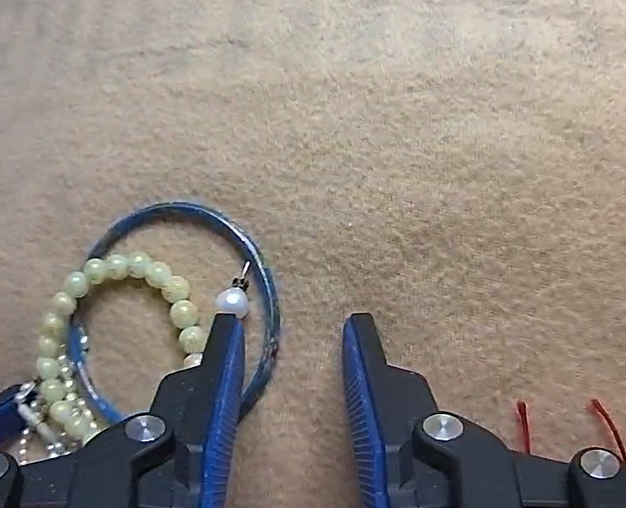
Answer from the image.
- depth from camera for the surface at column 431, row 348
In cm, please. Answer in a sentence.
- In this image, the depth of the surface at column 431, row 348 is roughly 12.2 cm.
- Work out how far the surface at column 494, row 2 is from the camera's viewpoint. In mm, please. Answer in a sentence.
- The range from the camera to the surface at column 494, row 2 is 130 mm.
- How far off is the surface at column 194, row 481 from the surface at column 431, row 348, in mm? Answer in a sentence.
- As the crow flies, the surface at column 431, row 348 to the surface at column 194, row 481 is 67 mm.
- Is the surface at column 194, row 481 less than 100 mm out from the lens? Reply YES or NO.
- YES
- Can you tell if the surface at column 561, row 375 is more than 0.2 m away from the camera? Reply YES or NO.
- NO
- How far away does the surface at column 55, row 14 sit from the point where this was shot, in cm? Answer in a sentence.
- From the lens, the surface at column 55, row 14 is about 18.8 cm away.
